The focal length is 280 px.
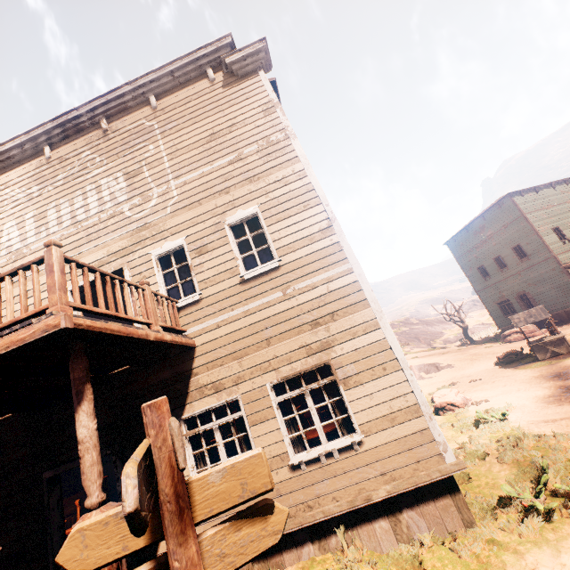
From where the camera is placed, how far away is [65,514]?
35.9 feet

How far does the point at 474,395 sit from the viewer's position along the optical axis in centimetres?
1238

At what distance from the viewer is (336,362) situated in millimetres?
5715

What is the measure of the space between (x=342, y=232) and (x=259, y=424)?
14.4 feet

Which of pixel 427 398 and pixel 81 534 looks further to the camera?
pixel 427 398

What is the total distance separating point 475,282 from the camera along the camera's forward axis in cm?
2941

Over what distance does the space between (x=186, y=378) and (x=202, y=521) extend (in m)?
4.63

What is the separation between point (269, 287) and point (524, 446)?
6.79 metres

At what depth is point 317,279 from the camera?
6234 millimetres

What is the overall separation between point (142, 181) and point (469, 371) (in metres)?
20.4

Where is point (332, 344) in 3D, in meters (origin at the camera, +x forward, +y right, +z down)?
(5.81, 0.97, 1.21)

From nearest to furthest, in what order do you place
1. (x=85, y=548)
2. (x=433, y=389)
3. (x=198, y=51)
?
(x=85, y=548)
(x=198, y=51)
(x=433, y=389)

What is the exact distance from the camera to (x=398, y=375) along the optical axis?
5.45 meters

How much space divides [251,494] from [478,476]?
264 inches

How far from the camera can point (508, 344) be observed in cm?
2264

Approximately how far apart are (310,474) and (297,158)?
6983mm

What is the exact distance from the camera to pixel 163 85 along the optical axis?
8617 mm

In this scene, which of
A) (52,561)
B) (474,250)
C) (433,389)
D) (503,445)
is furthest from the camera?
(474,250)

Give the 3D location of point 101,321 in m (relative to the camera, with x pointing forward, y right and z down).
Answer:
(3.97, -2.56, 0.50)

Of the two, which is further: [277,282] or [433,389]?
[433,389]

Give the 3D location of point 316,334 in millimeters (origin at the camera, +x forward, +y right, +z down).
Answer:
(5918, 657, 1026)

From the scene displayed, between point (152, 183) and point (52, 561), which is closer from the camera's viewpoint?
point (52, 561)

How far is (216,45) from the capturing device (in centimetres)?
838
